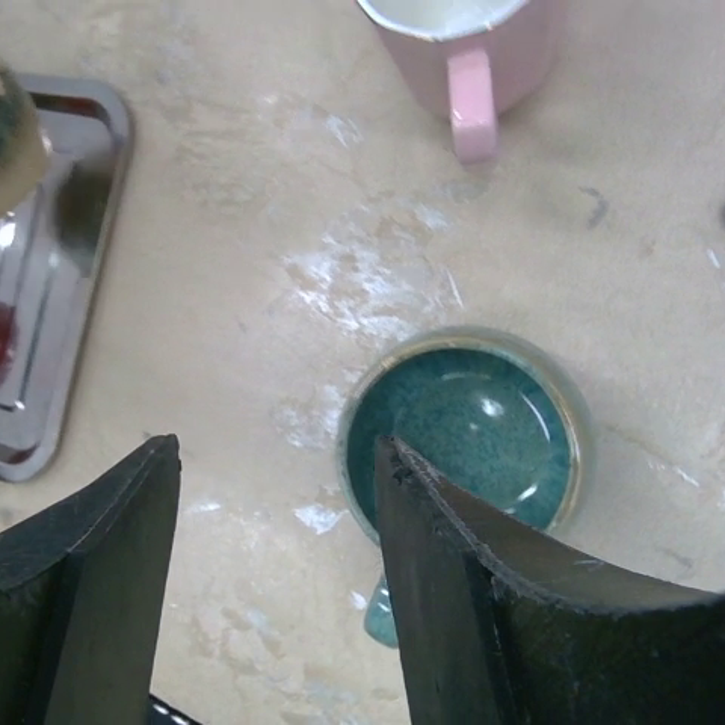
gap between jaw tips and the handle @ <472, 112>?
164 mm.
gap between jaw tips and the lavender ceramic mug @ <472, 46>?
179 mm.
